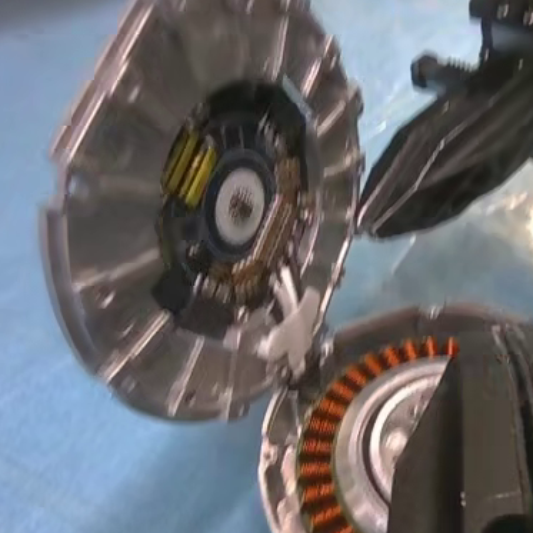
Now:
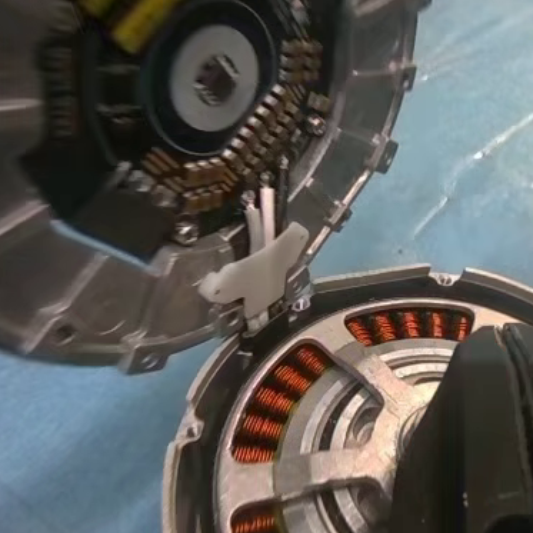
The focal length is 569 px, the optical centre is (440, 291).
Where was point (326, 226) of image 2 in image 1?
[329, 286]
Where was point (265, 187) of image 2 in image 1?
[283, 269]
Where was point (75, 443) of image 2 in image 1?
[159, 484]
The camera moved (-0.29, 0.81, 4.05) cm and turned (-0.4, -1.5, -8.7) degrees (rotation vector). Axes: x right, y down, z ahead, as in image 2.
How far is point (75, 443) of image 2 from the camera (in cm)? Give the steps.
In image 1: (159, 484)
Lens distortion: too large to triangulate
Estimated depth ≈ 12.7 cm
